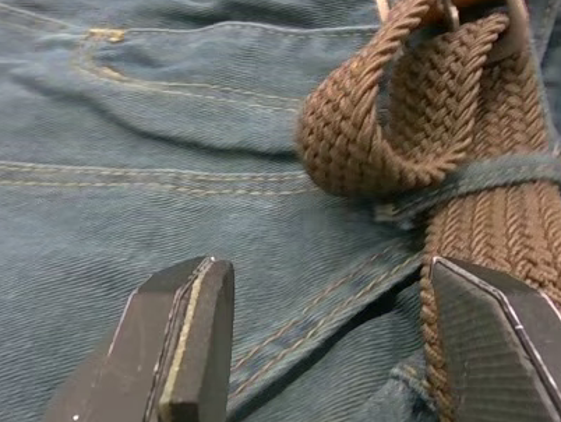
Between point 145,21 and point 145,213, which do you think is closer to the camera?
point 145,213

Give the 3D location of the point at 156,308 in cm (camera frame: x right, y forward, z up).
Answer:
(-1.6, 6.9, -1.2)

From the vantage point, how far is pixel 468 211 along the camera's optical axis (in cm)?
11.2

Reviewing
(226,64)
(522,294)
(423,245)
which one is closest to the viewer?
(522,294)

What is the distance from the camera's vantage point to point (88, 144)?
0.169 meters

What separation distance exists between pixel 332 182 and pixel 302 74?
0.060 meters

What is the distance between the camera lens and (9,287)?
124 millimetres

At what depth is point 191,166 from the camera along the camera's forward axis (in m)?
0.154

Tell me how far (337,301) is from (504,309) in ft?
0.214

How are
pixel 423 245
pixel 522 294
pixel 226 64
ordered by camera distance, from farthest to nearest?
1. pixel 226 64
2. pixel 423 245
3. pixel 522 294

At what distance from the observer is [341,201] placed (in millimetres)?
137

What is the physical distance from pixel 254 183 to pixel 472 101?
58mm

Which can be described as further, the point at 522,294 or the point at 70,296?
the point at 70,296

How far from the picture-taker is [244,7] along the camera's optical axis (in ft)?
0.709

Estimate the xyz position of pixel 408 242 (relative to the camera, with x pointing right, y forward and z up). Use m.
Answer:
(0.028, 0.120, -0.007)

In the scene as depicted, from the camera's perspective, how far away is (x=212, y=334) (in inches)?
2.62

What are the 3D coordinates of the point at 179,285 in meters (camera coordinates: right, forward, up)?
(-0.014, 0.074, -0.010)

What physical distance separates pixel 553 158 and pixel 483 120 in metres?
0.025

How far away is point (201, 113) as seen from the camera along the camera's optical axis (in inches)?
6.77

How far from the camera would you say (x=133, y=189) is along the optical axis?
5.81 inches

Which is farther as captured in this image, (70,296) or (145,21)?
(145,21)

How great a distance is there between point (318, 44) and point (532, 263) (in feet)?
0.370

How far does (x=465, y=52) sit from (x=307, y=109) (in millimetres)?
47
